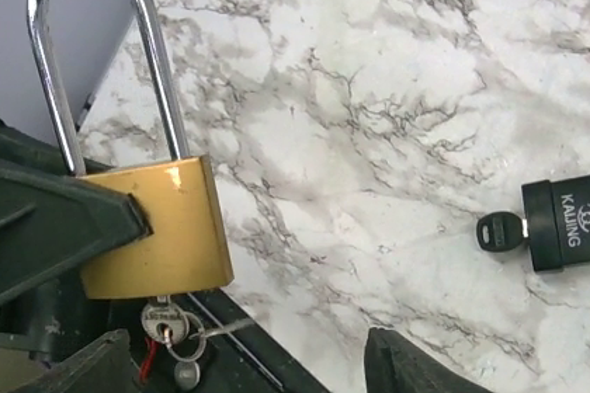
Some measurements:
If the image were rotated 180 degrees, which side would the black padlock at (569, 229) be on, right or left?
[A] right
[B] left
Answer:
[B]
Relative to the gripper, which way, left or right in the camera view, is the black padlock at (569, 229)'s sideways misalignment?
[A] left
[B] right
Answer:
[B]
Cutting a taut straight cable from the camera to each object, which object, the black padlock at (569, 229) or the brass padlock at (186, 257), gets the longer cable?
[A] the brass padlock
[B] the black padlock
Answer:
[B]
Is the right half of the image free of the brass padlock at (186, 257)?
[A] no
[B] yes
Answer:
[B]
